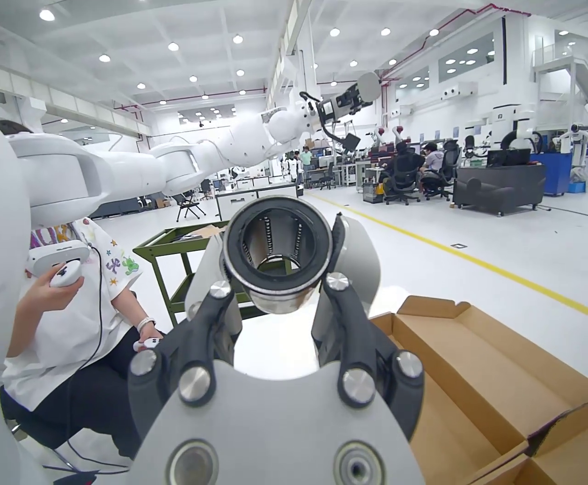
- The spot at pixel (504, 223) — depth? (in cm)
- About 232.9 cm
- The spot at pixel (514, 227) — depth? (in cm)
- About 220.1 cm
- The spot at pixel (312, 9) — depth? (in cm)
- About 361.0 cm
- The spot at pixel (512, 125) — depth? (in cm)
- About 239.1 cm
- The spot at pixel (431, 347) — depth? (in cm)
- About 41.4 cm
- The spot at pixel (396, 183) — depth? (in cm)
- About 391.0 cm
